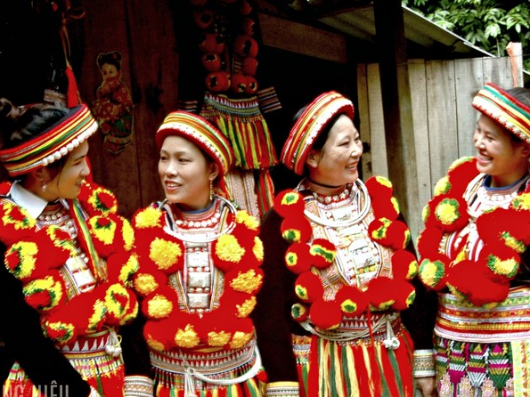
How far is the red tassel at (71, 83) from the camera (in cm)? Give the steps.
Edge pixels: (69, 65), (71, 107)
Real span: about 19.1 cm
Span in pixels = sqrt((71 - 69)^2 + (107 - 65)^2) = 42 px
Focal length: about 670 px
Distance from the camera = focal length * real span / span in pixels = 670 * 19.1 / 42 = 304.7 cm
